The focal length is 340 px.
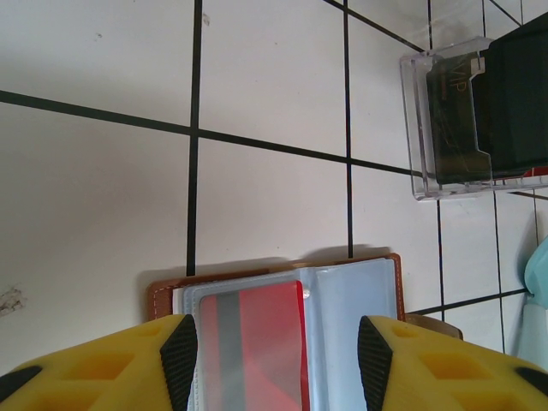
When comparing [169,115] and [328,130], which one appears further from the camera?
[328,130]

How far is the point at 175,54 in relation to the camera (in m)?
0.150

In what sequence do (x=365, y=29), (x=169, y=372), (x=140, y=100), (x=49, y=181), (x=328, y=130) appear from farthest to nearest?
(x=365, y=29)
(x=328, y=130)
(x=140, y=100)
(x=49, y=181)
(x=169, y=372)

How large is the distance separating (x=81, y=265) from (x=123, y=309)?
2.3 centimetres

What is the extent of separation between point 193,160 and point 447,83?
0.195 meters

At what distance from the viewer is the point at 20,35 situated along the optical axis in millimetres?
118

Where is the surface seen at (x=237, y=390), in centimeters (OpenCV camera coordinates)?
(-1.6, 8.3, 15.3)

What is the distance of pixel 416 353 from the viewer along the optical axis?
0.069m

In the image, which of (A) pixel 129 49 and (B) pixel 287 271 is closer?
(A) pixel 129 49

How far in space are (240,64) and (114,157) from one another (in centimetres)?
7.8

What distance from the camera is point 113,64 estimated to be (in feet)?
0.443

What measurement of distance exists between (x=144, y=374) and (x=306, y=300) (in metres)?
0.122

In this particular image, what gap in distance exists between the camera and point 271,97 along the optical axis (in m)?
0.178

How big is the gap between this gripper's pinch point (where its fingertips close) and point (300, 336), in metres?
0.083

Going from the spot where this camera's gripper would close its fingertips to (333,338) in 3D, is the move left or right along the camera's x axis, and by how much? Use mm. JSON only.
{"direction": "right", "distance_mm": 31}

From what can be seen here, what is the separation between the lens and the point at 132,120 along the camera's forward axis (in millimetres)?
138

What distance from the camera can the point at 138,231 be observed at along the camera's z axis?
13.6 centimetres

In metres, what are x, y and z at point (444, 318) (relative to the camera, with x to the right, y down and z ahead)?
(0.131, 0.085, 0.256)

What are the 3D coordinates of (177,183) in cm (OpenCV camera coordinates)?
(-4.1, -1.0, 14.6)

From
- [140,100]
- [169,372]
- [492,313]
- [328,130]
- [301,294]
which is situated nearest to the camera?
[169,372]

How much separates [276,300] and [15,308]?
0.102 metres

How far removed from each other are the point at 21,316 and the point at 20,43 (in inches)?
3.72

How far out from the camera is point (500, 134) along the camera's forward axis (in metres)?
0.221

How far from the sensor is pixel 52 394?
0.058 m

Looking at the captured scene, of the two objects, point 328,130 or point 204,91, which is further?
point 328,130

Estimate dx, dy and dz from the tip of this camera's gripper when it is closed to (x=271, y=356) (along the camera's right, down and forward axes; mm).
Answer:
(-2, 36, 65)

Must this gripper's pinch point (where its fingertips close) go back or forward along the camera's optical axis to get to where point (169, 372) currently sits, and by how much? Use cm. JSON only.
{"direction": "back", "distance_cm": 2.0}
